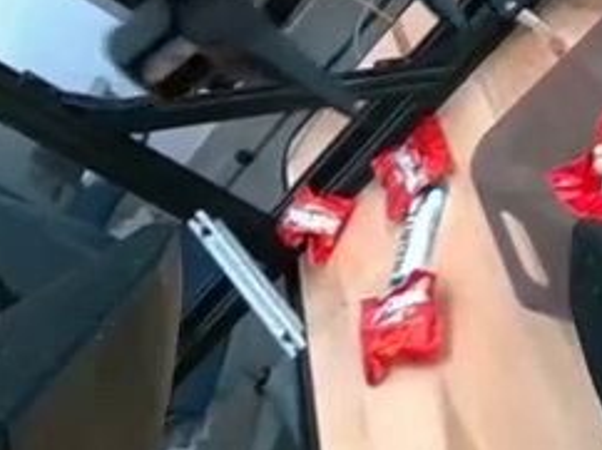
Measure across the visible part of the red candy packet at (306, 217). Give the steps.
True size ≈ 5.4 cm
Edges: (287, 208), (340, 235)
Apparent size = √((340 - 287)² + (235 - 208)²) = 59 px
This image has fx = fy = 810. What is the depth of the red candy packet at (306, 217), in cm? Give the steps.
Depth = focal length · true size / apparent size = 810 · 5.4 / 59 = 74.1 cm
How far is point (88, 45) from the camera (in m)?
3.670
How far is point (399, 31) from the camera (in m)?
0.836
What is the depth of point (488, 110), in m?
0.630
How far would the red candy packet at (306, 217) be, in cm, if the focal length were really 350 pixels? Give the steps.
Depth = focal length · true size / apparent size = 350 · 5.4 / 59 = 32.0 cm
